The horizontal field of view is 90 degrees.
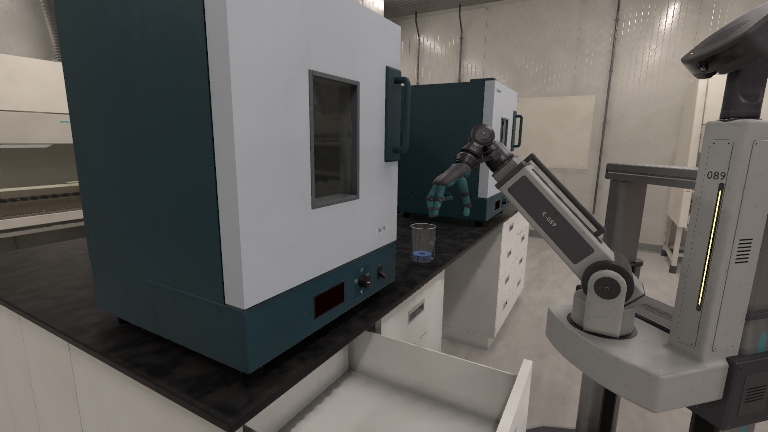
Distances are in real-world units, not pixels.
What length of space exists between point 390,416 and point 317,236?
46.3cm

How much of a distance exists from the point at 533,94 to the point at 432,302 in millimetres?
4443

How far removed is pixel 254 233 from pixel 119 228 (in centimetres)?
35.7

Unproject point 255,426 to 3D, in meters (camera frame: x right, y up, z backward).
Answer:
(-0.259, -0.425, -0.776)

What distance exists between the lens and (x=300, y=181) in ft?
2.30

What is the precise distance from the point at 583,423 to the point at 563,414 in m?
0.62

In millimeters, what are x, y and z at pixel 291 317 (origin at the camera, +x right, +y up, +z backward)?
(-173, -190, -721)

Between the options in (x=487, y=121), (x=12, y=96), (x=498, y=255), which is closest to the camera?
(x=487, y=121)

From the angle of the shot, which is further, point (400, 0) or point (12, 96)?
point (400, 0)

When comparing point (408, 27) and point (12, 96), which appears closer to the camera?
point (12, 96)

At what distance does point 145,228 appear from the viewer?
2.381ft

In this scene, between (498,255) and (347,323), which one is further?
(498,255)

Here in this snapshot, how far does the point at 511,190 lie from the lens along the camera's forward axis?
1.02 metres

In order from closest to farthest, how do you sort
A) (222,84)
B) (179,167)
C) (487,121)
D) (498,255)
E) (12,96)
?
(222,84) → (179,167) → (487,121) → (498,255) → (12,96)

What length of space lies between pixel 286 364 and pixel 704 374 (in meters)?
0.87

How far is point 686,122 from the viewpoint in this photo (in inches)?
155.97

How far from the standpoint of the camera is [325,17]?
2.338 ft

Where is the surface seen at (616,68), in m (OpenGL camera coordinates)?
(2.711, 1.720, -4.488)

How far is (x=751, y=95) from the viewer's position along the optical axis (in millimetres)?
744

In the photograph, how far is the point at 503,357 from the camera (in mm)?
2319

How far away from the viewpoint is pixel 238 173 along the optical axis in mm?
580

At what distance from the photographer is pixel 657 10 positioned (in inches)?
166.15

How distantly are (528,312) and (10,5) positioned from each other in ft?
17.52
